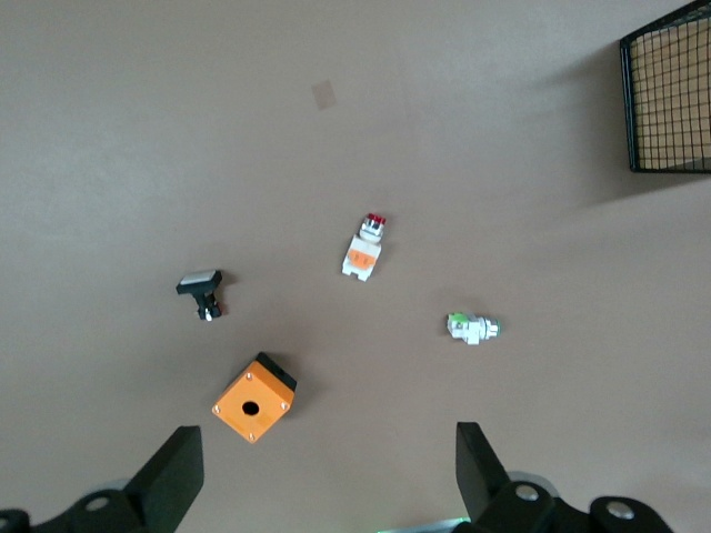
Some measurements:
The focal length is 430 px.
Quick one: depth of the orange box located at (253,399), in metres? Looks like 0.546 metres.
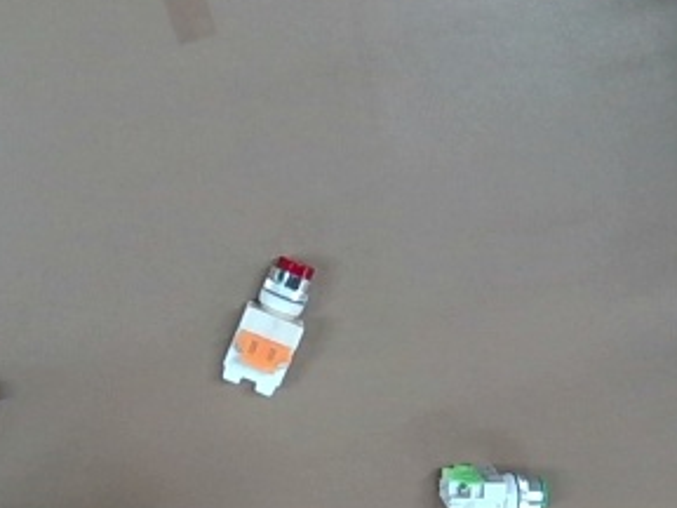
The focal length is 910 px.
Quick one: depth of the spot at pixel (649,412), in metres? Looks like 0.593 metres.
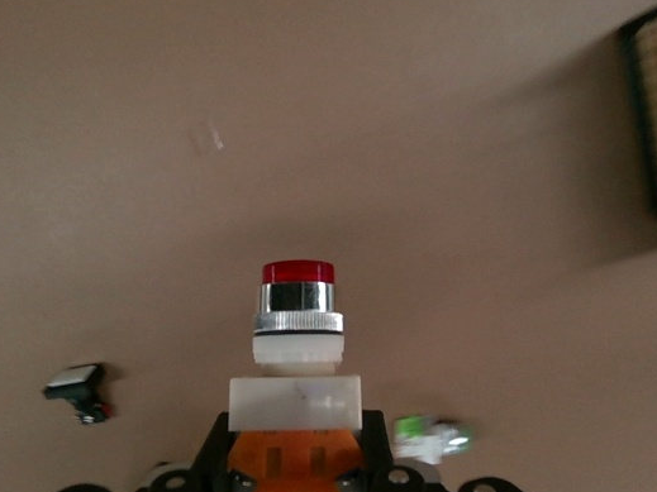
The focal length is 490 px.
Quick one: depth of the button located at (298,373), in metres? Looks like 0.149 metres.
